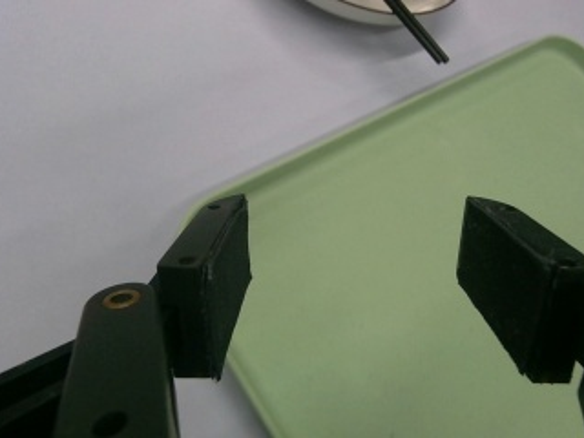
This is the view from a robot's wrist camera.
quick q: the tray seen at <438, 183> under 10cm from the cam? No
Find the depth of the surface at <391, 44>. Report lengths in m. Looks like 0.291m.
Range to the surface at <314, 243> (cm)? The surface at <314, 243> sits about 20.6cm away.
